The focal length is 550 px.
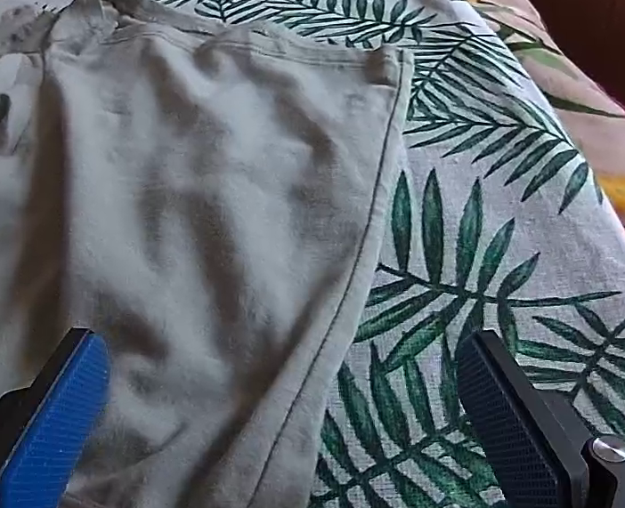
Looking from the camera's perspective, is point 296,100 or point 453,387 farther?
point 296,100

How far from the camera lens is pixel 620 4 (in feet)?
4.091

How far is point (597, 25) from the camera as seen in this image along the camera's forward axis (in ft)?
4.543

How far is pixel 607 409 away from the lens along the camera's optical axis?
0.476ft

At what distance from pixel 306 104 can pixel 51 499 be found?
0.651 ft

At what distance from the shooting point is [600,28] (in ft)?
4.500

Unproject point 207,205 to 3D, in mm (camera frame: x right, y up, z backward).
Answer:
(-36, 17, -190)

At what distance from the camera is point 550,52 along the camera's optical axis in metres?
0.871

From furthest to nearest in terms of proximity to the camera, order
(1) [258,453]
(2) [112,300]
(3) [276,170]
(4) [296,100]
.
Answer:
(4) [296,100] > (3) [276,170] > (2) [112,300] > (1) [258,453]

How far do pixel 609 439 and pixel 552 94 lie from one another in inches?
31.47

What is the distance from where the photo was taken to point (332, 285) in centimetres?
17.1

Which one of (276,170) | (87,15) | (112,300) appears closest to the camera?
(112,300)

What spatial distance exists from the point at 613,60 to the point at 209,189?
1.546 m

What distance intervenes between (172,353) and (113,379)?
0.060 feet

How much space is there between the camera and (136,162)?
0.205 m

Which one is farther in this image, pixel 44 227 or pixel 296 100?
pixel 296 100

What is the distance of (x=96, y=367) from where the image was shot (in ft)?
0.372

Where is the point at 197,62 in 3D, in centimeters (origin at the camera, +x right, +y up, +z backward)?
(-5.9, 9.7, -26.8)

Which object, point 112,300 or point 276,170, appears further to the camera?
point 276,170

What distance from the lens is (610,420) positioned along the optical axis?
0.467 ft

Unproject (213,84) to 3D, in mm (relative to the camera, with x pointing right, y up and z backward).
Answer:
(-46, 79, -249)

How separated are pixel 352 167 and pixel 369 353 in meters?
0.081

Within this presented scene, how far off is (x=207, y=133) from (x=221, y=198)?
1.65 inches
